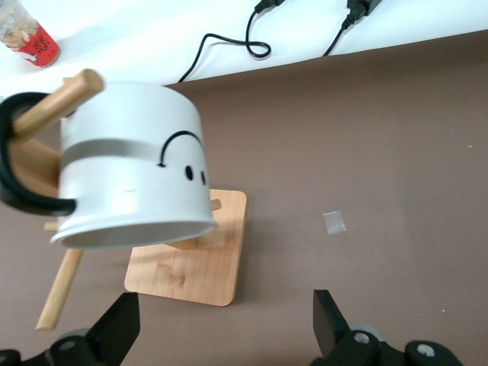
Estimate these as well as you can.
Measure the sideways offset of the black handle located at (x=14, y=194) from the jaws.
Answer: left: 3.6 in
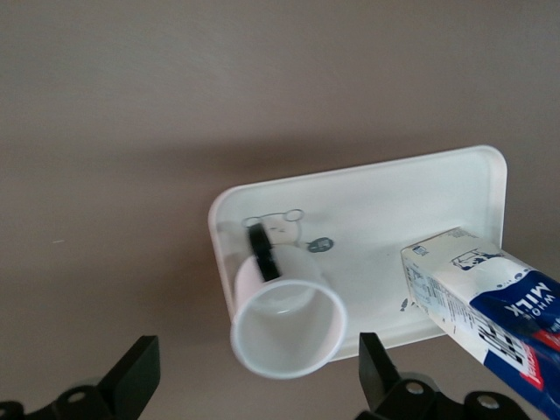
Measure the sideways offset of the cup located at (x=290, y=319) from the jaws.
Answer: right: 0.7 in
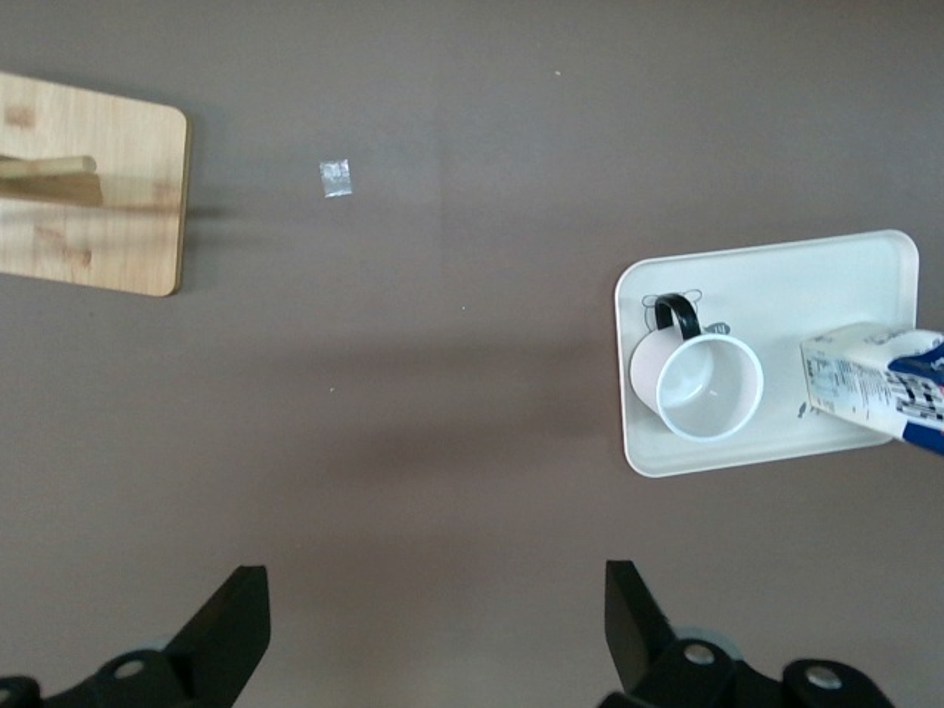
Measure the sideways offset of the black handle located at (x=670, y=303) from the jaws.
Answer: right: 7.1 in
